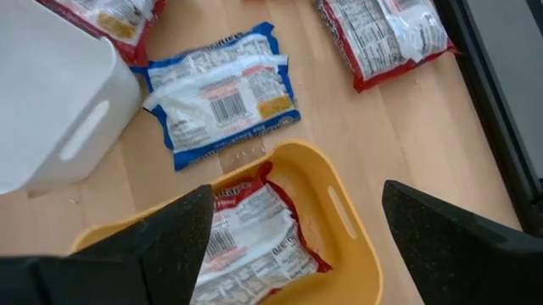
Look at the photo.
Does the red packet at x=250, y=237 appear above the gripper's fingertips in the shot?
No.
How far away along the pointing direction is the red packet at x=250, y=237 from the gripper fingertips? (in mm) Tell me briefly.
Close to 94 millimeters.
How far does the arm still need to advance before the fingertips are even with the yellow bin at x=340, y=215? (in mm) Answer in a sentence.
The yellow bin at x=340, y=215 is 103 millimeters ahead.
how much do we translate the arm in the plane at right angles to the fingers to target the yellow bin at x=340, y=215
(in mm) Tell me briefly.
48 millimeters to the right and 76 millimeters down.
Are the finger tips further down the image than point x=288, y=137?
Yes.
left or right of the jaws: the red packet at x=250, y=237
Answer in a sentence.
Pretty sure it's left.
